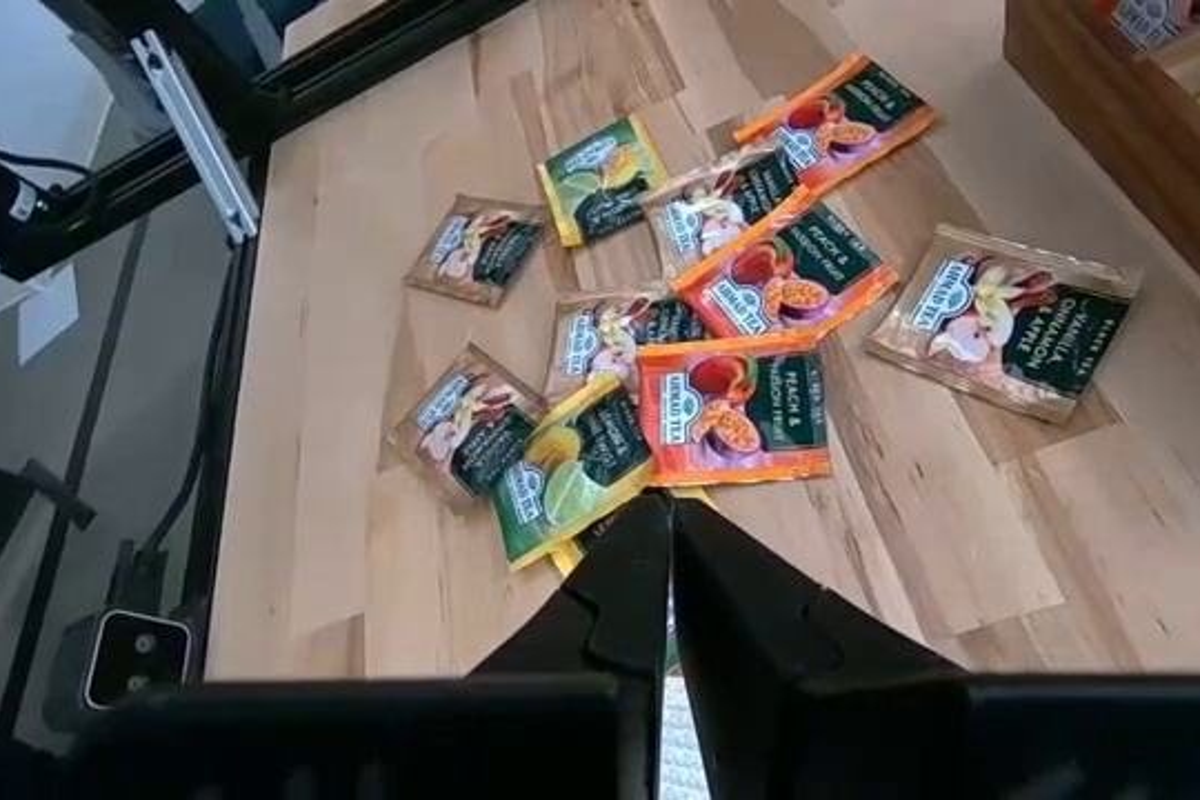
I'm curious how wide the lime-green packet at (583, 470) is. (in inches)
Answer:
about 2.9 in
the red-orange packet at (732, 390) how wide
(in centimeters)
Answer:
about 7.5 cm
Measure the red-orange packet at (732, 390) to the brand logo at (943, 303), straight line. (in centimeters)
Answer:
about 8.9 cm
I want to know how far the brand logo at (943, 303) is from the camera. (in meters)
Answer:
about 0.282 m
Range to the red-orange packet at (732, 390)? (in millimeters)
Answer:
about 297 mm
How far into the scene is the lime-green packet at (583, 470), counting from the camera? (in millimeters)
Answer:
about 306 mm
